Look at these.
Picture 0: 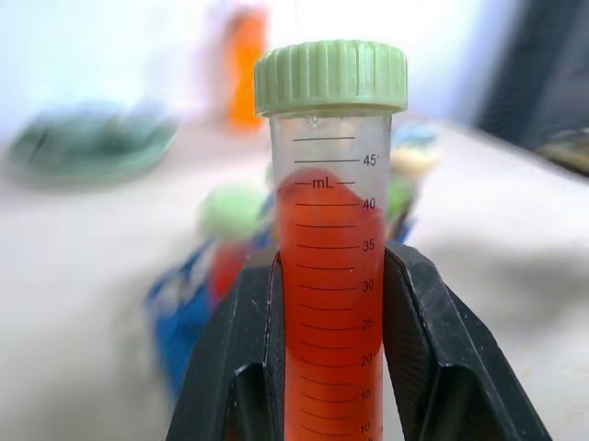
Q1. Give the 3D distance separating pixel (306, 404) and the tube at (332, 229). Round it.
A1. Approximately 0.05m.

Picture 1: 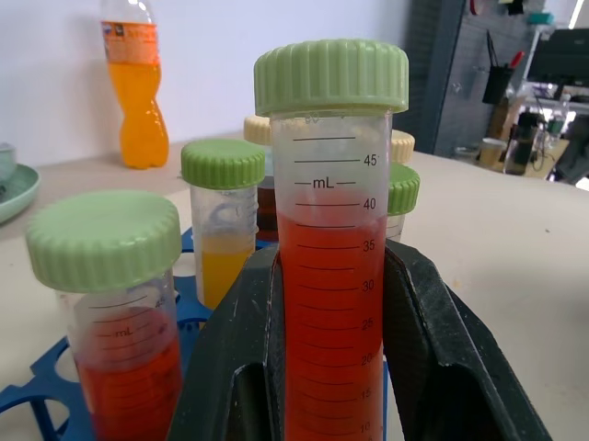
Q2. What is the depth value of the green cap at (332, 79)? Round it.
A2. It's about 0.07m away.

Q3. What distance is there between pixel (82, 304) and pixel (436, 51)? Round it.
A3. My estimate is 1.11m.

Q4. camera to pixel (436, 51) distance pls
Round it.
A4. 0.99m from the camera.

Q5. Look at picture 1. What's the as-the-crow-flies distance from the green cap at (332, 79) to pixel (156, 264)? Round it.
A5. roughly 0.06m

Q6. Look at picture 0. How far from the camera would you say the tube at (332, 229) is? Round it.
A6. Somewhere near 0.08m.

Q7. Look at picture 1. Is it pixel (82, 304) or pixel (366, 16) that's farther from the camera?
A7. Pixel (366, 16), by depth.

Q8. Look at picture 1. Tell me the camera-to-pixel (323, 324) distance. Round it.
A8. Estimated at 0.08m.

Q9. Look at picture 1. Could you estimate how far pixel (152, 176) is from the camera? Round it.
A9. The depth is 0.46m.

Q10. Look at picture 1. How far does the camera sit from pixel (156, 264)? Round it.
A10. Around 0.09m.

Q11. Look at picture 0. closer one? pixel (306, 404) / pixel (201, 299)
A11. Going with pixel (306, 404).

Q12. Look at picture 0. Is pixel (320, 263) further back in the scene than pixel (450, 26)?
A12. No

